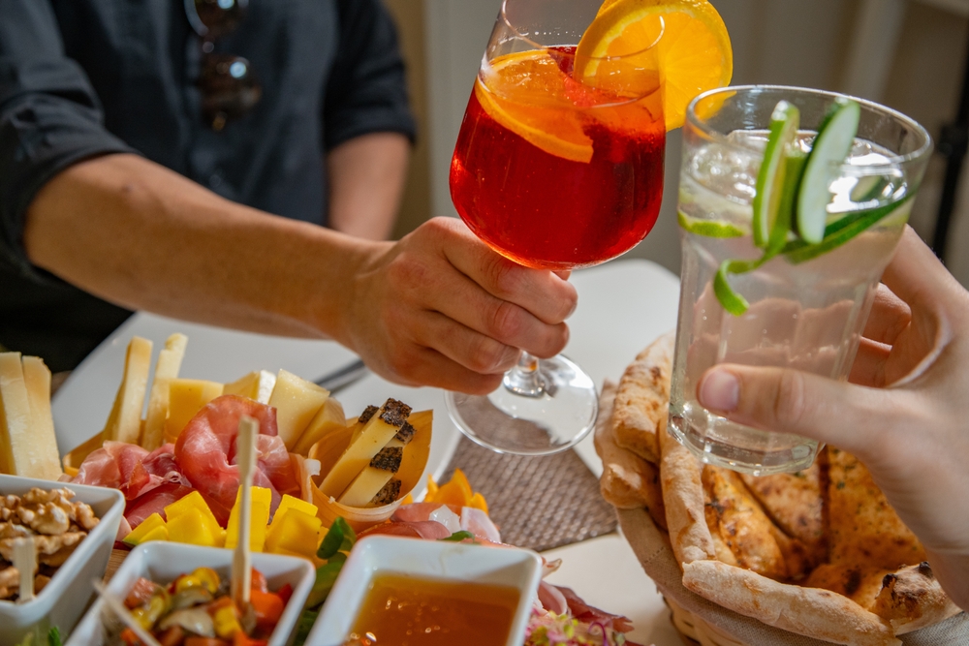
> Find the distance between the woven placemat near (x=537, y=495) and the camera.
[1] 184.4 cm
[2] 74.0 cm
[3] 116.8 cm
2
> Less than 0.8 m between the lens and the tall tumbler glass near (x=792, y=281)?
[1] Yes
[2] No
1
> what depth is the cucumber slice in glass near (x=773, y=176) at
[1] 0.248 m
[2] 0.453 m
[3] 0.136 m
2
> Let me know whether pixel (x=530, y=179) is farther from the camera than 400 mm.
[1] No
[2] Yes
2
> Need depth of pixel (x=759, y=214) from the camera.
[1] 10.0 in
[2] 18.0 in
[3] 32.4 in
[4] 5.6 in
2
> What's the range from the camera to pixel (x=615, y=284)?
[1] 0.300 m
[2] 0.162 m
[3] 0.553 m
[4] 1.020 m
4
